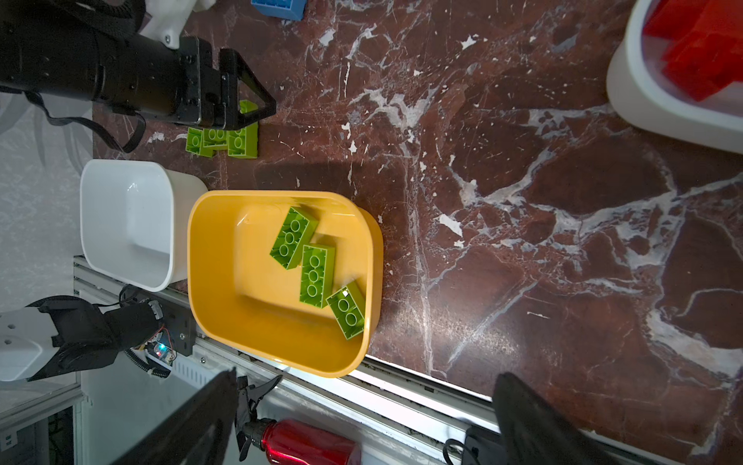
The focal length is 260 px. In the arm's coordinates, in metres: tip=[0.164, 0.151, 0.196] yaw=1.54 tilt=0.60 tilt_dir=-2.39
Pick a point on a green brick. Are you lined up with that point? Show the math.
Green brick: pixel (318, 255)
Where the gripper would land, going straight down: (439, 278)
Gap right in the image: about -0.127 m
Gap up in the image: about 0.017 m
Image right, in the arm's axes = (cos(yaw), sin(yaw)) = (cos(1.54), sin(1.54)) = (0.031, 1.000)
Image up, in the arm's axes = (-sin(yaw), cos(yaw)) = (-1.000, 0.031)
Move = gap right * image right + gap up * image up = -0.127 * (0.031, 1.000) + 0.017 * (-1.000, 0.031) = (-0.021, -0.126) m
Goal = tip + move = (0.164, 0.151) + (-0.021, -0.126) = (0.143, 0.025) m
Length of the move = sqrt((-0.021)^2 + (-0.126)^2) = 0.128 m
Lined up (within 0.02 m)? 0.128 >= 0.02, so no
